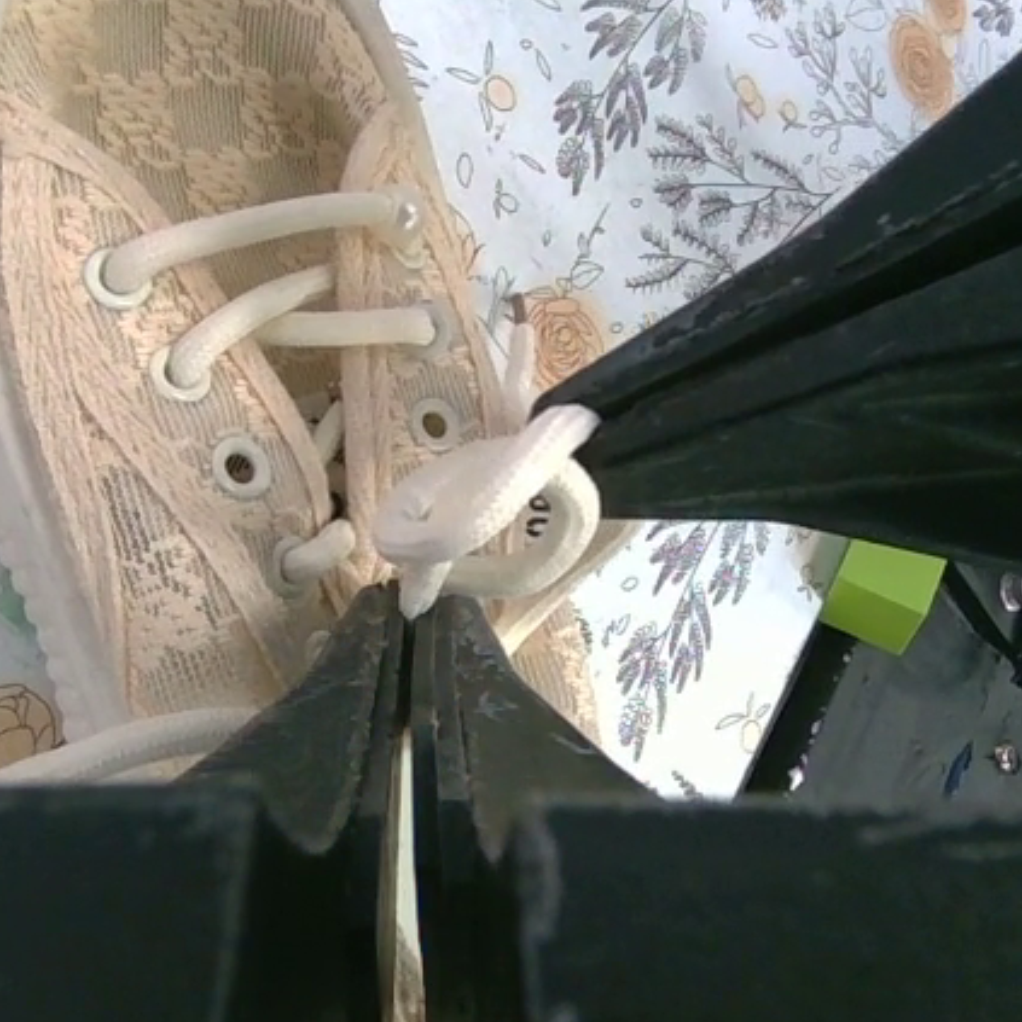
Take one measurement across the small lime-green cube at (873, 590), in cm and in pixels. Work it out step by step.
Physical span: about 2.5 cm
Edges: (837, 577), (928, 610)
Apparent span = sqrt((928 - 837)^2 + (610 - 577)^2) = 97 px
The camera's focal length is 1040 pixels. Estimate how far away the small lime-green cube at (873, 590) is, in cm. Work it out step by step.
Distance from the camera = focal length * physical span / apparent span = 1040 * 2.5 / 97 = 26.8 cm
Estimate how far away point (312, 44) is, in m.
0.17
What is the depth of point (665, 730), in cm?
26.0
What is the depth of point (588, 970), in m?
0.03
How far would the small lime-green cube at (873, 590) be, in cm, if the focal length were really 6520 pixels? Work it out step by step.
Distance from the camera = focal length * physical span / apparent span = 6520 * 2.5 / 97 = 168.0 cm
